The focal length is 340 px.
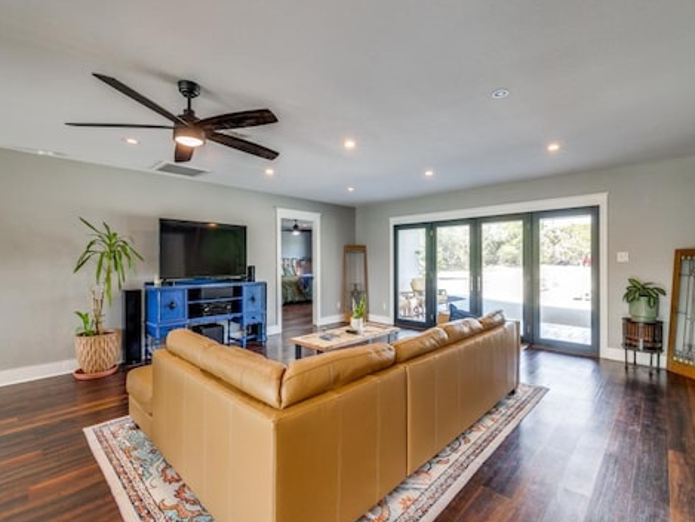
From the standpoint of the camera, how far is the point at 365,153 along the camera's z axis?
381 cm

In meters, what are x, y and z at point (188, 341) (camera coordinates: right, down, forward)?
(-0.93, 0.48, 2.06)

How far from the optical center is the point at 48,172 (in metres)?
4.16

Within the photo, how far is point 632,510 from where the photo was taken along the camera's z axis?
1.66 meters

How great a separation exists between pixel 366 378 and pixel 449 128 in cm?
244

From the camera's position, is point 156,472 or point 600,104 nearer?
point 156,472

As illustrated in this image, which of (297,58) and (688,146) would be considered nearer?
(297,58)

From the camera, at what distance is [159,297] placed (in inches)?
176

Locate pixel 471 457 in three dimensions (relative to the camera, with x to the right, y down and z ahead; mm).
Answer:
(838, 1307, 2175)

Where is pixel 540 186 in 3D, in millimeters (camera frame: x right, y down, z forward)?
(2851, -1092, 4802)

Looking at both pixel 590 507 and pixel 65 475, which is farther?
pixel 65 475

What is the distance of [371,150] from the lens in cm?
371

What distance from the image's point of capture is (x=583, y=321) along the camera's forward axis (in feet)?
14.9

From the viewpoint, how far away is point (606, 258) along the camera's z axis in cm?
426

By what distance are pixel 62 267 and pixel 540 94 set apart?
531 centimetres

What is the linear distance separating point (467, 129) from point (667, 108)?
5.04 feet

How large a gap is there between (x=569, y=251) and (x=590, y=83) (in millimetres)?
2987

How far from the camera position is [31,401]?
11.0ft

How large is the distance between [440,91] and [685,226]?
11.9 feet

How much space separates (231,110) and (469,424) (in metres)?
3.05

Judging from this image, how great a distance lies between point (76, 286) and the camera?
4.35 metres

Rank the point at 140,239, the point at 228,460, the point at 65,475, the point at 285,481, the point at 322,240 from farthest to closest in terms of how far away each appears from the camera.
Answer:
1. the point at 322,240
2. the point at 140,239
3. the point at 65,475
4. the point at 228,460
5. the point at 285,481

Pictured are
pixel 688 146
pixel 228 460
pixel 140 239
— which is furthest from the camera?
pixel 140 239
